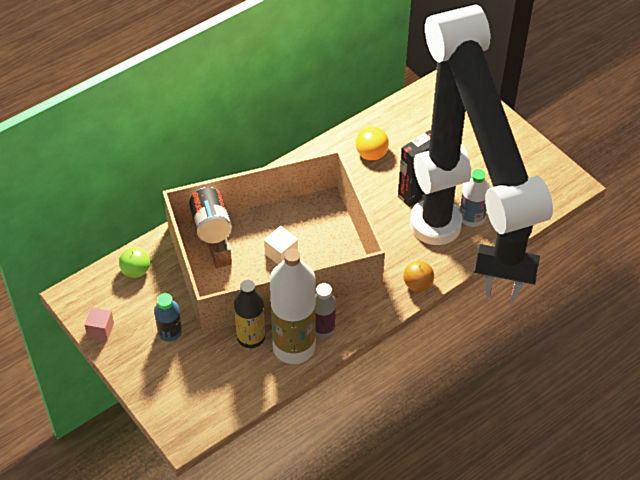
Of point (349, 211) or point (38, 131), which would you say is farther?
point (349, 211)

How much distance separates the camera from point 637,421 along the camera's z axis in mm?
3491

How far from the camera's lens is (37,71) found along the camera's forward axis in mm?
4333

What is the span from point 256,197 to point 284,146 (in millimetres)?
458

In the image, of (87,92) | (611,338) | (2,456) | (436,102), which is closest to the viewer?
(436,102)

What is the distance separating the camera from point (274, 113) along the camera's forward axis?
3.100 m

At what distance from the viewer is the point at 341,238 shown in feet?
9.046

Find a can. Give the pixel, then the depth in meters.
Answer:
[210,215], 2.612 meters

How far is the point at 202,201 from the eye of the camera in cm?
265.2

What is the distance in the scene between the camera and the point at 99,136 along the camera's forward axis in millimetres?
2745

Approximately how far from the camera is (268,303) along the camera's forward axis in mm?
2596

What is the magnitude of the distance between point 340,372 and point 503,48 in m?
1.118

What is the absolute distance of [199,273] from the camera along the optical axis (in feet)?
8.846

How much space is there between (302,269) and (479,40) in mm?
539

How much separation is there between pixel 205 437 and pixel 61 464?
1.083 metres

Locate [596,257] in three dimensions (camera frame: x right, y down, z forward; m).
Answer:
(0.851, 0.054, 3.845)

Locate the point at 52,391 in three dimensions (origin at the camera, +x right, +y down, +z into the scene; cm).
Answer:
(-70.1, 39.7, 327.7)

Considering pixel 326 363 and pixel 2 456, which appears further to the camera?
pixel 2 456
